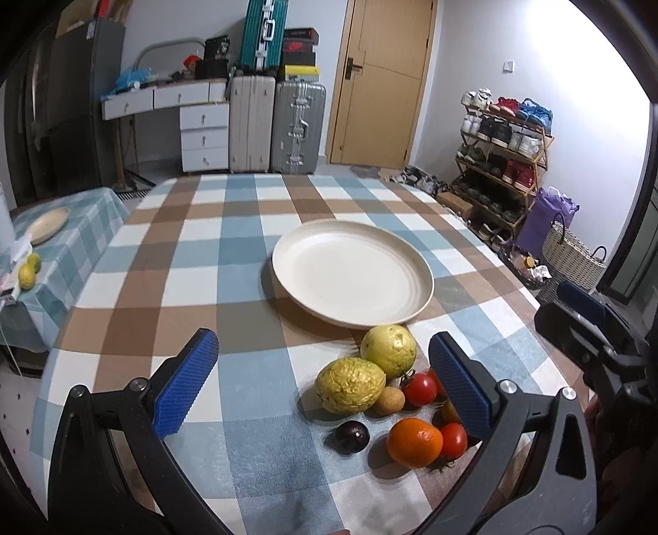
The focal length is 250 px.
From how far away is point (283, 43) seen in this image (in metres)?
1.321

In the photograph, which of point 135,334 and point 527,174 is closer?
point 135,334

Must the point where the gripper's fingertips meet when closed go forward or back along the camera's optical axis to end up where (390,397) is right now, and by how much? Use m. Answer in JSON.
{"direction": "forward", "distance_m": 0.040}

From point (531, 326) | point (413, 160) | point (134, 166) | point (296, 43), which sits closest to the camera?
point (531, 326)

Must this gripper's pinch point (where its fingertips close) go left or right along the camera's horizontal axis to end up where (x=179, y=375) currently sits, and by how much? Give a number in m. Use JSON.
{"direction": "left", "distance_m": 0.049}

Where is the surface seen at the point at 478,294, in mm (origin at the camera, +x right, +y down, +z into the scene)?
(230, 55, 322)

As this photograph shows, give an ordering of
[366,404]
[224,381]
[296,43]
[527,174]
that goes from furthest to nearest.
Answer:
[296,43] > [527,174] > [224,381] > [366,404]

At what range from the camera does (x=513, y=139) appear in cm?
111.6

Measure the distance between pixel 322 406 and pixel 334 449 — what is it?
3.9 centimetres

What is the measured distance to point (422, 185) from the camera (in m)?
2.016

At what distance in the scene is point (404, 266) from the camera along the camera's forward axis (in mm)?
343

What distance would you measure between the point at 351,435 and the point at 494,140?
5.763 ft

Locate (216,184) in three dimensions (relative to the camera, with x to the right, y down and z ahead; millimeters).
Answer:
(-237, -163, 515)

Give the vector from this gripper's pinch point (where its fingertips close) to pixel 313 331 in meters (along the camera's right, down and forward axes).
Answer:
(-0.009, 0.039, 0.114)

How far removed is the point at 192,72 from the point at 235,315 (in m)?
1.957

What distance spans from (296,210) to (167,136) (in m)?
2.031

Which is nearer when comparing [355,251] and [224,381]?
[224,381]

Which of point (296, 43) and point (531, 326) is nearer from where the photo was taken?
point (531, 326)

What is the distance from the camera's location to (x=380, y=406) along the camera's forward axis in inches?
6.66

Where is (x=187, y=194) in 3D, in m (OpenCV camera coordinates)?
(-0.280, -0.130, 0.461)

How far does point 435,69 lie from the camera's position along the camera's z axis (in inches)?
75.13

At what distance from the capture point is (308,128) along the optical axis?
161.7 cm

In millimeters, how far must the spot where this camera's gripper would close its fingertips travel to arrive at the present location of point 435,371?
63

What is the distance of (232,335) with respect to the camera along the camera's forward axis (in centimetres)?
22.6

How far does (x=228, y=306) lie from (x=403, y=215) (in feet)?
1.275

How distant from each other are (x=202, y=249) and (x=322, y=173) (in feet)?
6.419

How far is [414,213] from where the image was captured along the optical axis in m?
0.516
